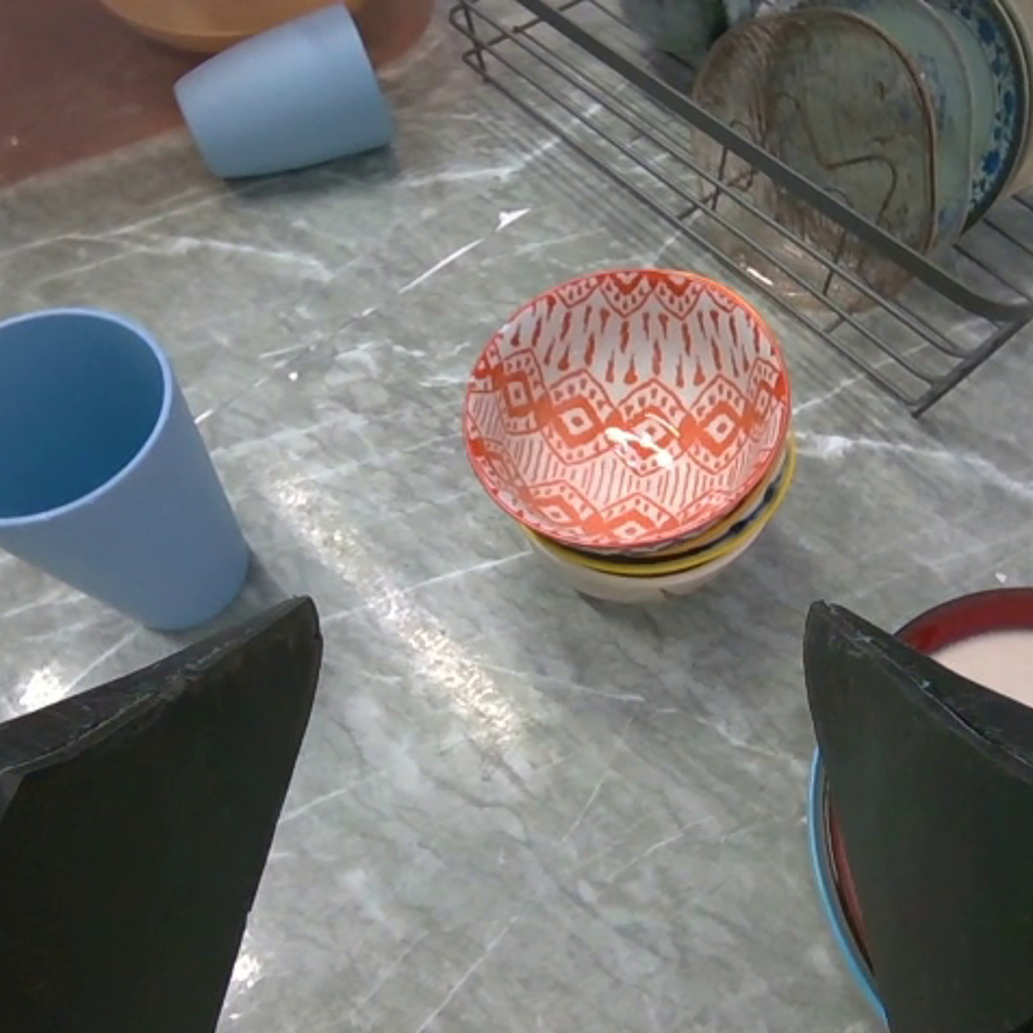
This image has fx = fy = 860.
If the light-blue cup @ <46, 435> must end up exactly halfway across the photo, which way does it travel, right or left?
right

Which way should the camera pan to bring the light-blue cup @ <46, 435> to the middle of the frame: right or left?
left

